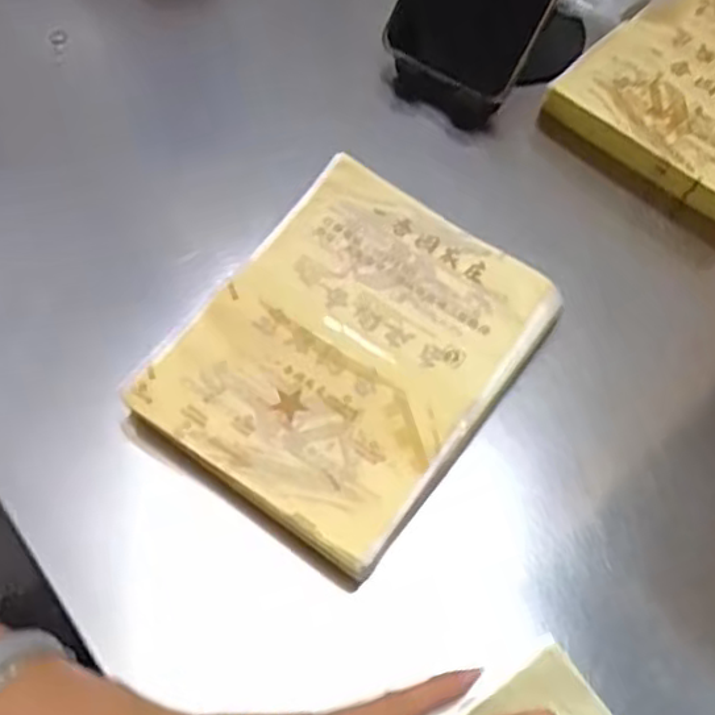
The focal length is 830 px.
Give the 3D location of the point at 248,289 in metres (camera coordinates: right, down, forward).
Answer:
(-0.049, -0.030, 0.369)

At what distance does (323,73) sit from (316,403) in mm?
438

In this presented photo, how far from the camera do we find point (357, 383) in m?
0.348

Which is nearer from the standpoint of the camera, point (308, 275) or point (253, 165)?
point (308, 275)

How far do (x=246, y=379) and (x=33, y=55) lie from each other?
1.466 ft

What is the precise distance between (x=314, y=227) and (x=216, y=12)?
30.8cm

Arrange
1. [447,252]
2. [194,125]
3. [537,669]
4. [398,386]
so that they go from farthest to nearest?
1. [194,125]
2. [447,252]
3. [398,386]
4. [537,669]

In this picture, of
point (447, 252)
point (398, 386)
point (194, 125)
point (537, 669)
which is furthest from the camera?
point (194, 125)

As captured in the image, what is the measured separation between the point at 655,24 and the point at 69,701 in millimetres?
454

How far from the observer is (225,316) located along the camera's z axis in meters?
0.360

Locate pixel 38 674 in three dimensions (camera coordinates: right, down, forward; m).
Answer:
(-0.104, 0.104, 0.268)

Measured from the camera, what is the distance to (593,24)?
49.4 cm

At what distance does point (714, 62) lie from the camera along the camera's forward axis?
0.469 metres

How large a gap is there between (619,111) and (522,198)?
0.066m

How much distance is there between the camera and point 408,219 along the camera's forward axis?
15.52 inches

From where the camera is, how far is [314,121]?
754mm

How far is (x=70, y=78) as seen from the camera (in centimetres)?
68.6

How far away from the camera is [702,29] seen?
0.484 m

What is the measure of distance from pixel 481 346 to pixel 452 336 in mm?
14

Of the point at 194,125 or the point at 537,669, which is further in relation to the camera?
the point at 194,125

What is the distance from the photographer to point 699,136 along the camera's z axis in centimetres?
43.7

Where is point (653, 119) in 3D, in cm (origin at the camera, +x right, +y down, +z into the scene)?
(15.5, -12.4, 43.6)

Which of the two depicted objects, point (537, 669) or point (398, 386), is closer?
point (537, 669)
